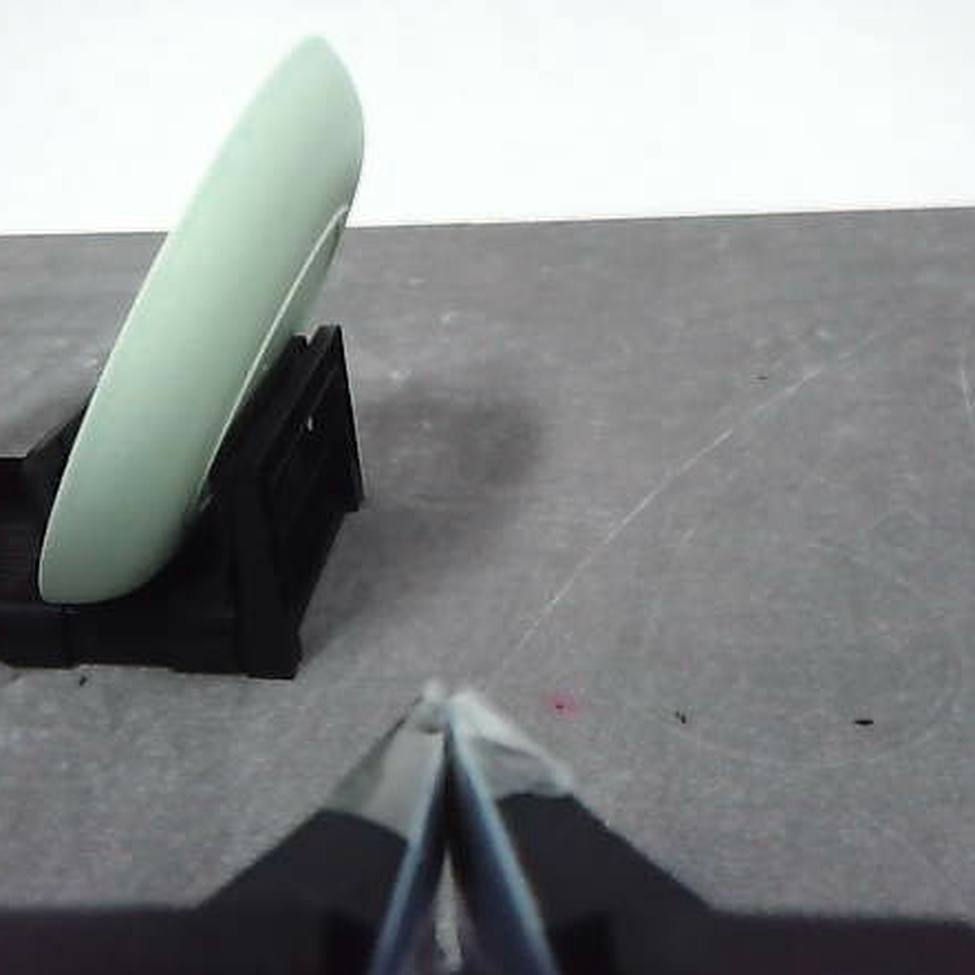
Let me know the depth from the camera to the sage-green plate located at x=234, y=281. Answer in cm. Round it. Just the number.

25

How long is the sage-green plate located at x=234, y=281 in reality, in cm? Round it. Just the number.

18

